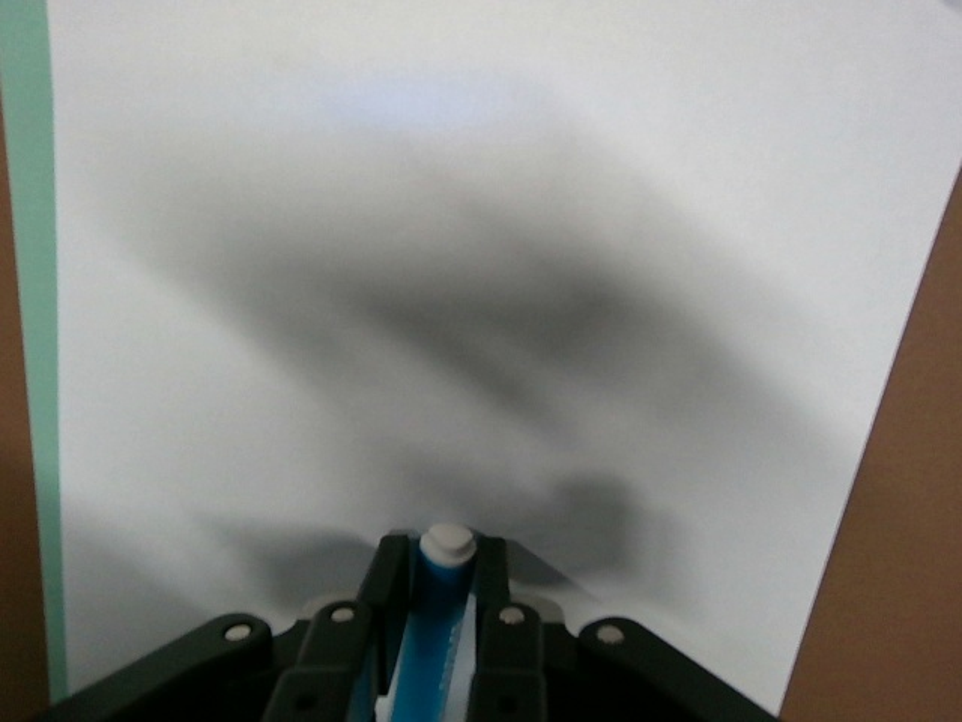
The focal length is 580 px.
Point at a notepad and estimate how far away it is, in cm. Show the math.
Location: (451, 226)
Edges: (59, 356), (892, 356)
Size in the image = 892 − 59 = 833 px
Real size ≈ 21.4 cm
Depth = focal length × real size ÷ size in the image = 580 × 21.4 ÷ 833 = 14.9 cm
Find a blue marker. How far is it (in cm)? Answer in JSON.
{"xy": [436, 632], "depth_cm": 15.0}
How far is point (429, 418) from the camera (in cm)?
15.2
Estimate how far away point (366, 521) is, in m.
0.16
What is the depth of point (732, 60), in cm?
12.8
